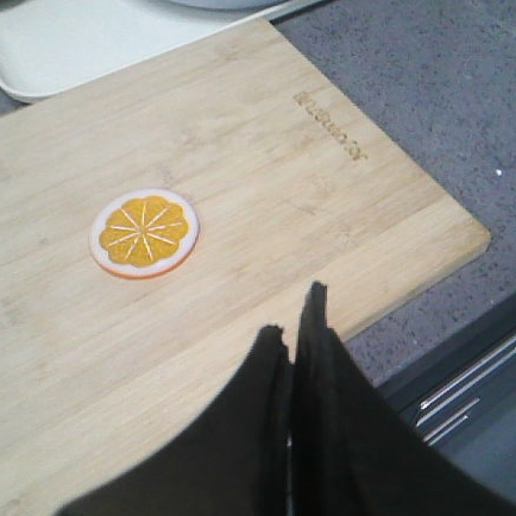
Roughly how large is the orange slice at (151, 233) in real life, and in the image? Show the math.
Actual span ≈ 5.7 cm
Opposite edges: (90, 233), (197, 233)
Span in the image = 197 - 90 = 107 px
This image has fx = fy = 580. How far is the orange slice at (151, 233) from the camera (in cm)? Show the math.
Depth = focal length * actual span / span in the image = 580 * 5.7 / 107 = 30.9 cm
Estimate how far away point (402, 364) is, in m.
0.293
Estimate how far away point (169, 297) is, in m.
0.298
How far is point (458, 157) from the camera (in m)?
0.368
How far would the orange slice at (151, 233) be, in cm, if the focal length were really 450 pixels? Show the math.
Depth = focal length * actual span / span in the image = 450 * 5.7 / 107 = 24.0 cm
